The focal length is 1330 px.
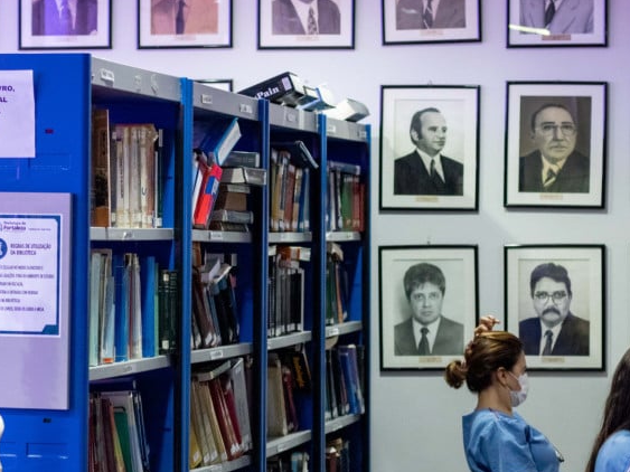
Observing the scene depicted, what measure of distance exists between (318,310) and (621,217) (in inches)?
66.3

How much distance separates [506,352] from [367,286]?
1.46m

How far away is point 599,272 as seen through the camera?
6501mm

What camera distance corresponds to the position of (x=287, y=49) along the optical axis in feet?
21.9

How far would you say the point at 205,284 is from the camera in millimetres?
4628

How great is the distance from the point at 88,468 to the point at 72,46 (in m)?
3.53

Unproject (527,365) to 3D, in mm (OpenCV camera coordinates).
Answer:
(1054, 641, 6556)

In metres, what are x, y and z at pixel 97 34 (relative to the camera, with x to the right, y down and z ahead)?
(-1.10, -1.03, 6.77)

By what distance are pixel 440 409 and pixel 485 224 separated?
3.15 ft

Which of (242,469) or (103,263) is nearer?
(103,263)

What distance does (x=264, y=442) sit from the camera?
16.6 ft

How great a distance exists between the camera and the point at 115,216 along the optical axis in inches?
159

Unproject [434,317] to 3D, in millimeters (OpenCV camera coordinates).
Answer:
(599, 406, 6628)

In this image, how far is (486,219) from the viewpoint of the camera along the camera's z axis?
661 centimetres

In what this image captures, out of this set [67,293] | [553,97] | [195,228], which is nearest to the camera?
[67,293]

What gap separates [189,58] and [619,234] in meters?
2.33

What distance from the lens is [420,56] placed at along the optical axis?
21.7ft

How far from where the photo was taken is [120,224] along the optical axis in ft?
13.3

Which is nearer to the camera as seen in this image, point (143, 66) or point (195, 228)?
point (195, 228)

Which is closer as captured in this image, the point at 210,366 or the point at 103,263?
the point at 103,263

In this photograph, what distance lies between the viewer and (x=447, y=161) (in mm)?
6625

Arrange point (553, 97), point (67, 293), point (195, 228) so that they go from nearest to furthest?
point (67, 293) → point (195, 228) → point (553, 97)

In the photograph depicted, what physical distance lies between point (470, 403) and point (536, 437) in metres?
1.42
